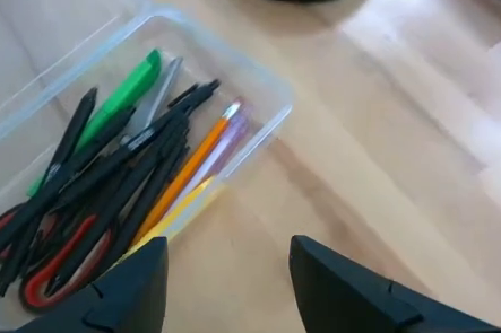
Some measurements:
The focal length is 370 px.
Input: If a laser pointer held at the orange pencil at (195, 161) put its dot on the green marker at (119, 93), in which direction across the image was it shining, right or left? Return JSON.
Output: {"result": "left"}
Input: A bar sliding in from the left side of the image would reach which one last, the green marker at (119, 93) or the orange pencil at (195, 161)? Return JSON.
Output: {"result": "the orange pencil"}
